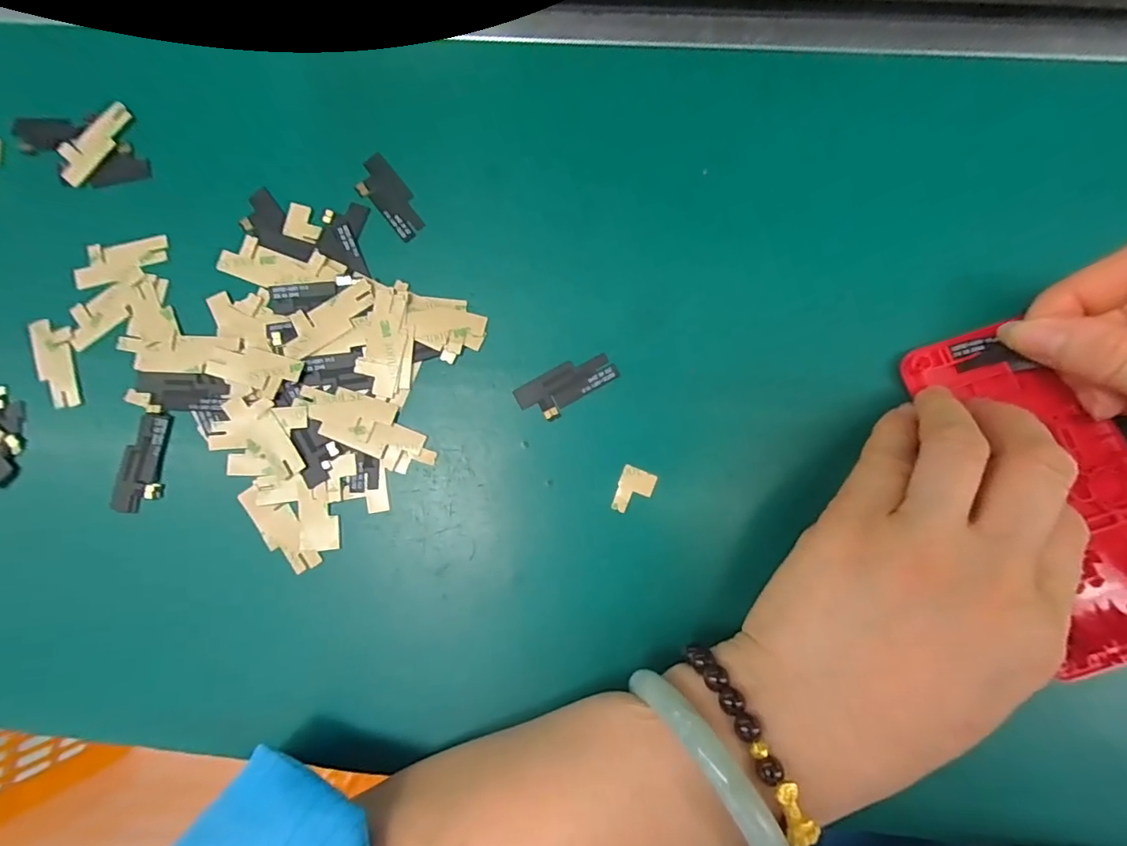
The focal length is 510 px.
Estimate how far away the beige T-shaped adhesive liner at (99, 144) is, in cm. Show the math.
Edges: (128, 109), (60, 177)
Real size ≈ 4.2 cm
Apparent size = sqrt((128 - 60)^2 + (177 - 109)^2) = 96 px
Distance = focal length * real size / apparent size = 510 * 4.2 / 96 = 22.3 cm
